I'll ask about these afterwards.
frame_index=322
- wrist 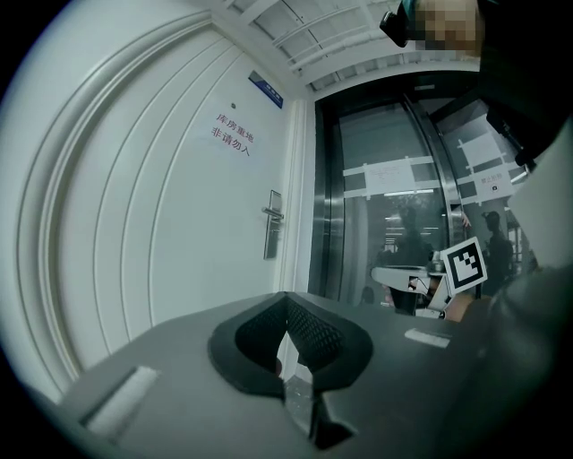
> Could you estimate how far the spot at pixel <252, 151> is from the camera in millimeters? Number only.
552
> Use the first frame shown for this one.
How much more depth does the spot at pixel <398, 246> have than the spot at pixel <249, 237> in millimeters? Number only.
146
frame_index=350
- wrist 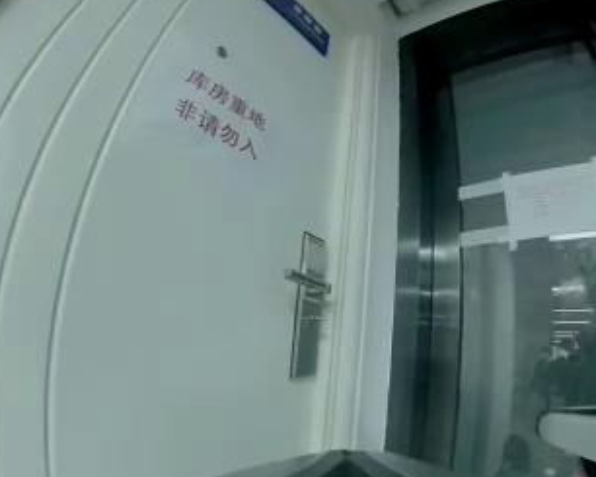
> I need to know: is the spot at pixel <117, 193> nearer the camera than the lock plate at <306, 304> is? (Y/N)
Y
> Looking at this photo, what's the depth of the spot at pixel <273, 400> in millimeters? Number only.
532
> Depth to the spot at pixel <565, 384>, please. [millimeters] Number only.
532
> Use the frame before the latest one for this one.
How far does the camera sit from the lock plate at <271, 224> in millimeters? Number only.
635
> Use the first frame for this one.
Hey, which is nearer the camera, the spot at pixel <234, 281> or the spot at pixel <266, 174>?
spot at pixel <234, 281>
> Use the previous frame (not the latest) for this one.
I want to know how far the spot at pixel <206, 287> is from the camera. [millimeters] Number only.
391
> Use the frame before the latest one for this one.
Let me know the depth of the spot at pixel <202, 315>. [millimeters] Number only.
65
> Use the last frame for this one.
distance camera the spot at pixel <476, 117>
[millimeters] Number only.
1064
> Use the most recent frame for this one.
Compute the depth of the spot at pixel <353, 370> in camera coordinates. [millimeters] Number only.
647
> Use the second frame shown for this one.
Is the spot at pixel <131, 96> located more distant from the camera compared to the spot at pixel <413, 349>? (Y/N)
N
